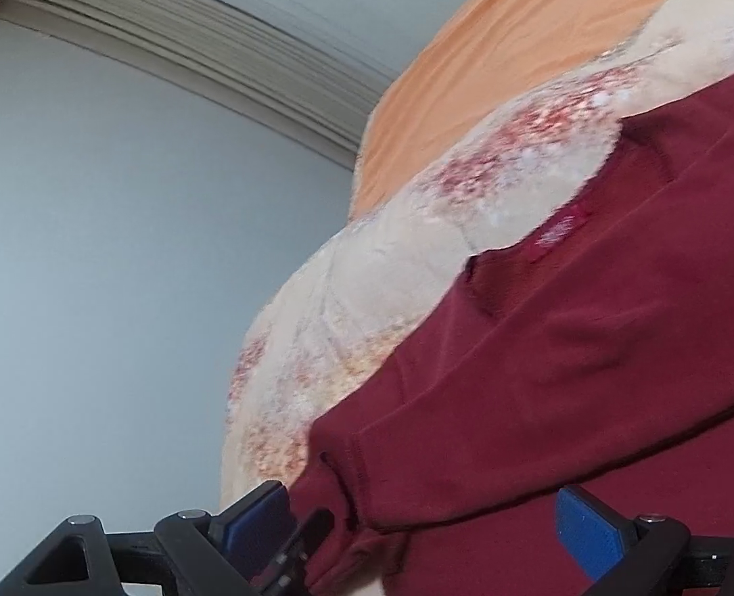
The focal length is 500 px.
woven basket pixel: not visible
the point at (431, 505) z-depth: 314 millimetres
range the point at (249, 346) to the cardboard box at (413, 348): not found
